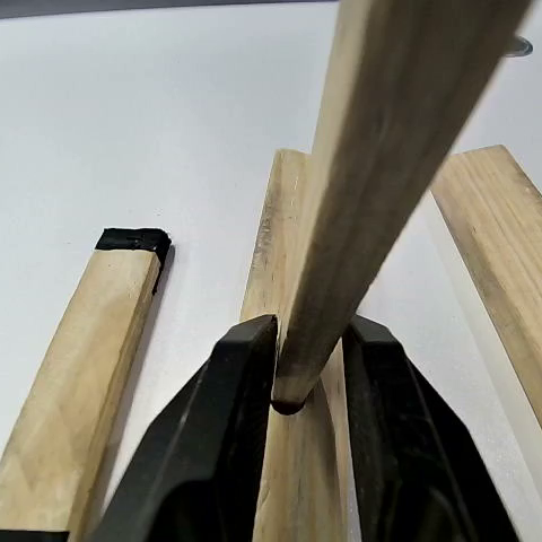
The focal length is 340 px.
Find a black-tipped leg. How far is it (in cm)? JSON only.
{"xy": [73, 377], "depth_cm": 12.0}
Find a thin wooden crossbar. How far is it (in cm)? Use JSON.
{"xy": [398, 147], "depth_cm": 3.8}
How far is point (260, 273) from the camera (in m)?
0.144
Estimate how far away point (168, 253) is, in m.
0.173
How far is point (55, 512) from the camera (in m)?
0.096
